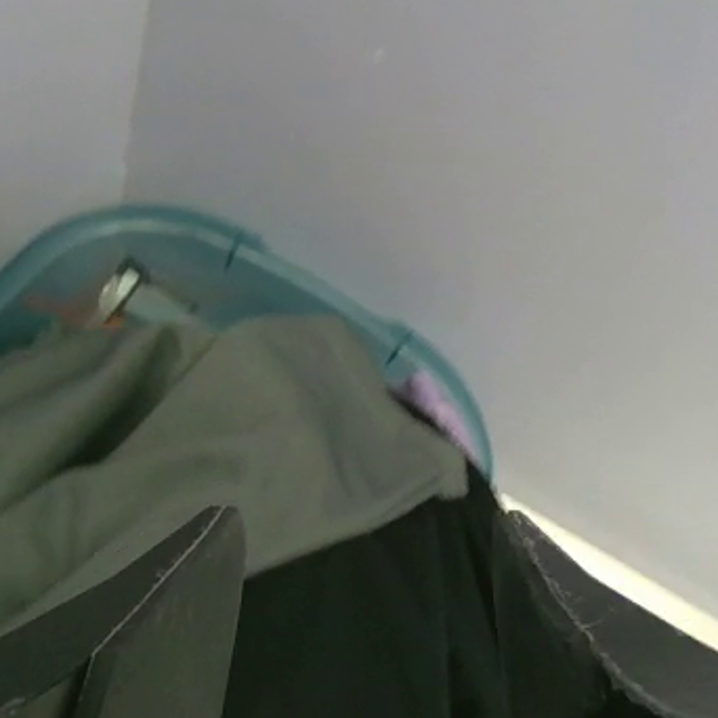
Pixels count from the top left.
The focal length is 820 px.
Is there more horizontal room between the dark grey t-shirt at pixel (148, 435) and the left edge of the photo than between it and the right edge?
Answer:
No
Want the basket at pixel (210, 234) farther from the image centre? Push it from which side, left or right?
Answer:
Right
A person stands in front of the camera, facing it. Which of their hands, right or left, is farther from the dark grey t-shirt at pixel (148, 435)?
Answer:
Left
